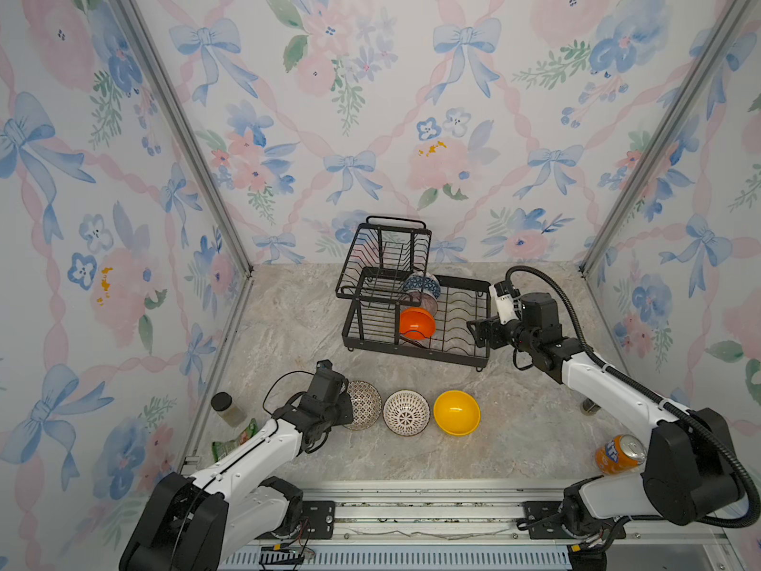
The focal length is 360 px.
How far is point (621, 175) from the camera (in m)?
1.005
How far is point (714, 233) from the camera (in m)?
0.775
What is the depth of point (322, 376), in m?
0.685
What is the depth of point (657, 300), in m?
0.940
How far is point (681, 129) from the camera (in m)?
0.866
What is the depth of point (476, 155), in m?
0.964
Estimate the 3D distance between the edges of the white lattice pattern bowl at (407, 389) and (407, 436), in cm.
11.2
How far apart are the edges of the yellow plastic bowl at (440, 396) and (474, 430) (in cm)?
11.0
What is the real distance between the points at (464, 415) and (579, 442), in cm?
28.5
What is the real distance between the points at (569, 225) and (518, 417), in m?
0.641
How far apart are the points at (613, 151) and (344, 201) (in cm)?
75.2
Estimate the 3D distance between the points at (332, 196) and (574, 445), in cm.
92.9
